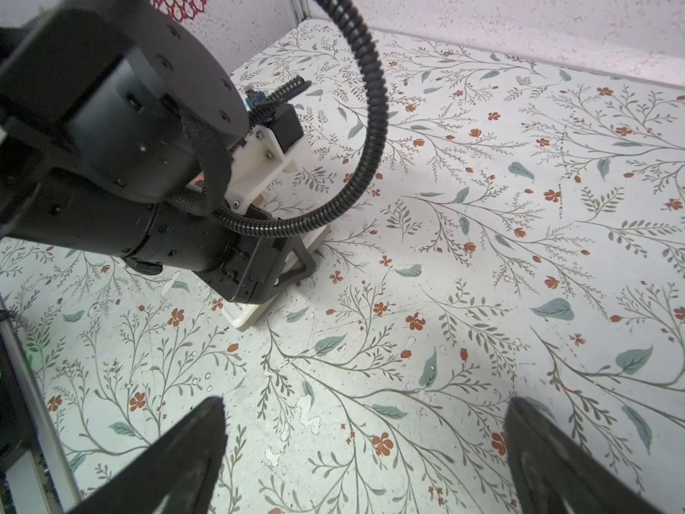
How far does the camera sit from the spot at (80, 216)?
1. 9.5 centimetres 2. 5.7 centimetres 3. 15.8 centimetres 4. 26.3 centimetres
3
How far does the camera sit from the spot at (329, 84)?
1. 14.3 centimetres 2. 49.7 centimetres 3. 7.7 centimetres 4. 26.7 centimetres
2
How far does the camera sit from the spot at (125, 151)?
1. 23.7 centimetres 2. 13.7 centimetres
2
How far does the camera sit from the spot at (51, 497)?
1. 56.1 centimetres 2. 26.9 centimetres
2
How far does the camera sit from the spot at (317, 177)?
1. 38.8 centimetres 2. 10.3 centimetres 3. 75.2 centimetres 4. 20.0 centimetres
1
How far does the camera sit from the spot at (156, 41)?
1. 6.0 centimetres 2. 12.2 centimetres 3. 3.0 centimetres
2
